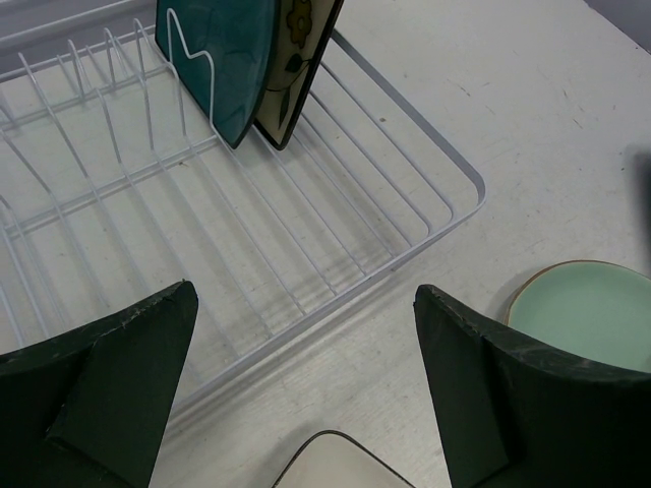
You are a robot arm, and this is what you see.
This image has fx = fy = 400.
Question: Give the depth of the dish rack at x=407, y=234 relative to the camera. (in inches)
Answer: 14.4 in.

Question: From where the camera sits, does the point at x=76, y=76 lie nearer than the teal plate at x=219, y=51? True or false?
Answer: False.

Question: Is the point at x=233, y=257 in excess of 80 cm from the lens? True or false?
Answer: False.

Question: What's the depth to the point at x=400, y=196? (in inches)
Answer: 15.0 in.

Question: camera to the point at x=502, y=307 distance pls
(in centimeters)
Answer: 34.7 cm.

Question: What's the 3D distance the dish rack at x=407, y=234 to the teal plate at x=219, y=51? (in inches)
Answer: 8.8 in.

